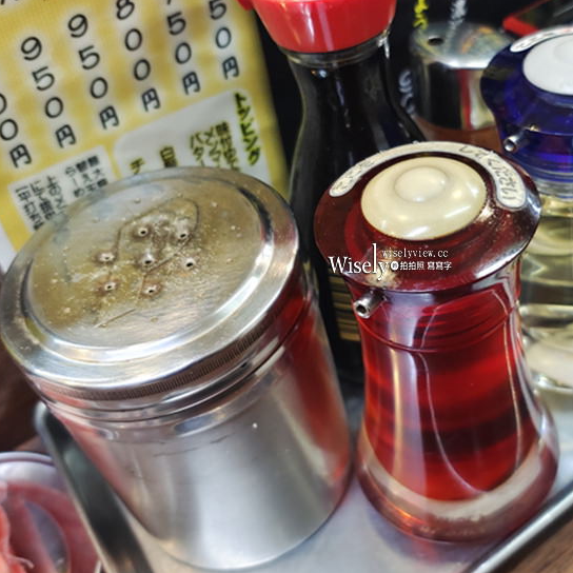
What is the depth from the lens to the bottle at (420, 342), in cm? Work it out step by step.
Opposite edges: (420, 142), (451, 541)
True size across the view: about 10.7 cm
Size in pixels = sqrt((451 - 420)^2 + (541 - 142)^2) = 400 px
Focal length: about 720 px
Depth = focal length * true size / size in pixels = 720 * 10.7 / 400 = 19.3 cm
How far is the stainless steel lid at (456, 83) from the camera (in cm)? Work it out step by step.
Opposite edges: (460, 22), (460, 131)
True size across the view: about 3.8 cm
Size in pixels = 131 - 22 = 109 px
Depth = focal length * true size / size in pixels = 720 * 3.8 / 109 = 25.1 cm
